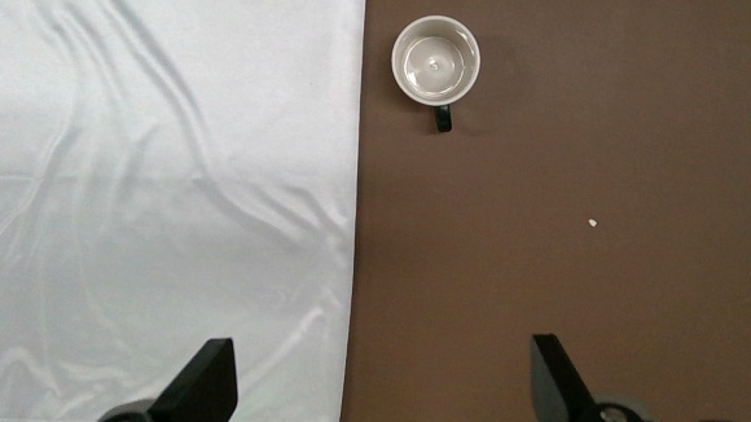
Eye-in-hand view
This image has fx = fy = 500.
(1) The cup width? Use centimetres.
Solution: About 10.0 cm.
